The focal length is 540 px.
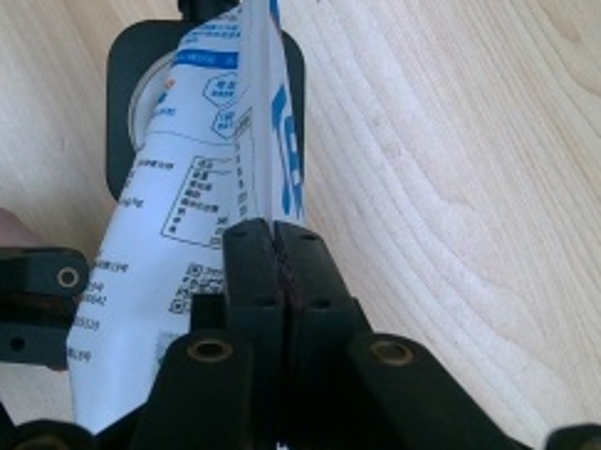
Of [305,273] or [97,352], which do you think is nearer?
[305,273]

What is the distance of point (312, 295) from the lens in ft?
0.278

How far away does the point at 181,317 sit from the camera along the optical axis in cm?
13.4

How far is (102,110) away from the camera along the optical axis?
26.6cm

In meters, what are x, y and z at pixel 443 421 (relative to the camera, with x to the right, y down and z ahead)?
(0.016, 0.022, 0.062)

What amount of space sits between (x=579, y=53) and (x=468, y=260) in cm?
12.8

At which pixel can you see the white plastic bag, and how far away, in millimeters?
(196, 199), 147 millimeters

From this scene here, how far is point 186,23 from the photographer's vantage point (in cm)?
19.5

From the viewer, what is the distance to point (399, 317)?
0.968 feet

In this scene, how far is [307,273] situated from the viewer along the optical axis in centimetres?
9.2

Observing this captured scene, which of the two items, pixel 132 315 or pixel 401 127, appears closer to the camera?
pixel 132 315

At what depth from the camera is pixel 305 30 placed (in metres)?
0.288

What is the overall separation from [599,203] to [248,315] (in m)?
0.293

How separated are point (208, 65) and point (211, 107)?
0.015 meters

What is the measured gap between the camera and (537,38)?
1.025 ft

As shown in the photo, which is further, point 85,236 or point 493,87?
point 493,87

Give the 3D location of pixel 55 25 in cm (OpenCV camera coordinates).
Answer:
(-12.5, -10.2, 26.3)

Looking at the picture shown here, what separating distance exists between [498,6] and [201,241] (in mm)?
245
